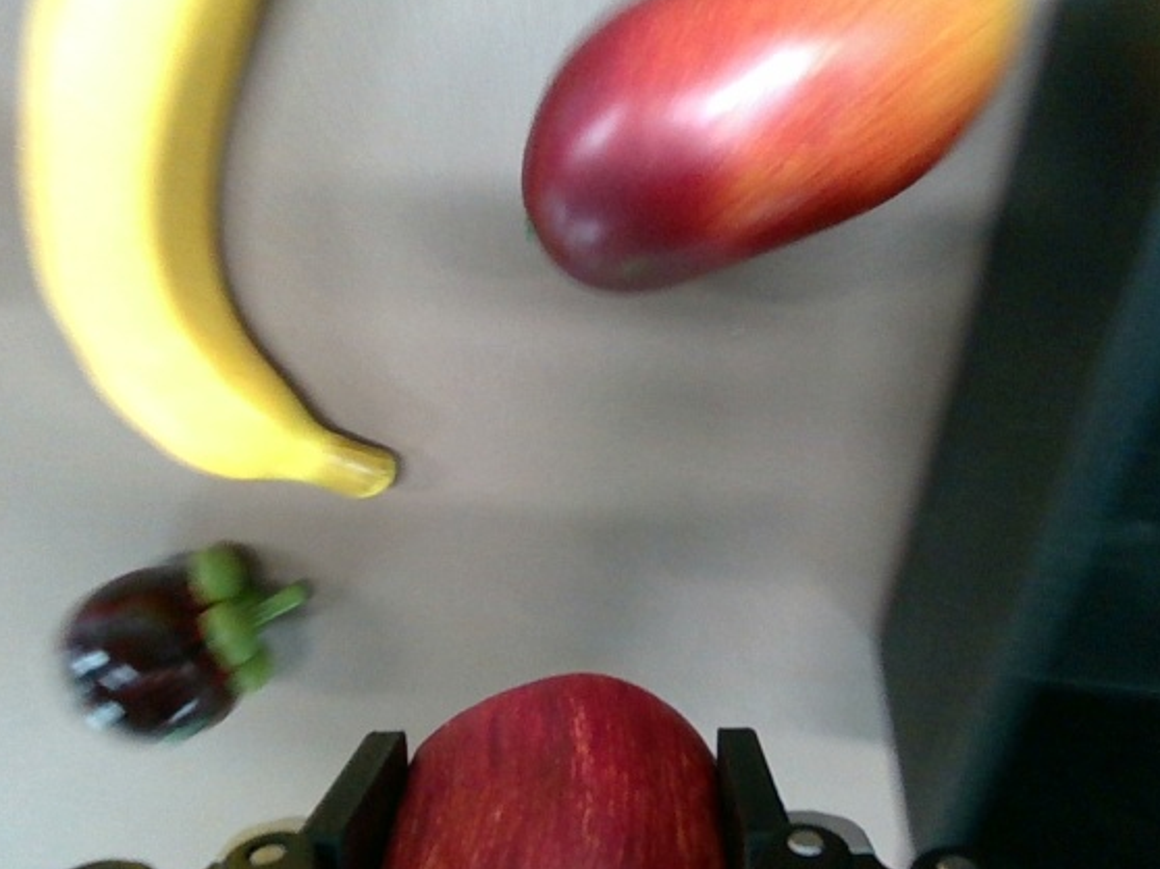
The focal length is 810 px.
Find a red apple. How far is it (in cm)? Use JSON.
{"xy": [558, 818], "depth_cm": 11.9}
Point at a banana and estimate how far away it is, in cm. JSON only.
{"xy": [138, 38], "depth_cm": 18.6}
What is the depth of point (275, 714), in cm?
33.2
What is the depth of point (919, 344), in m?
0.24
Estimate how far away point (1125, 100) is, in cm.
15.4
